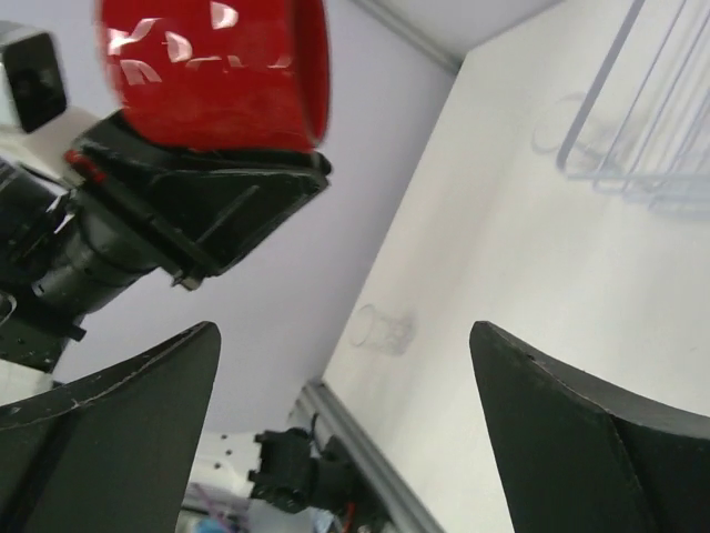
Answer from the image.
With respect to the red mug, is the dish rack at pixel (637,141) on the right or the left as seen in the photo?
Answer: right
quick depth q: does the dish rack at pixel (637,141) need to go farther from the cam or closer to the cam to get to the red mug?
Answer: closer
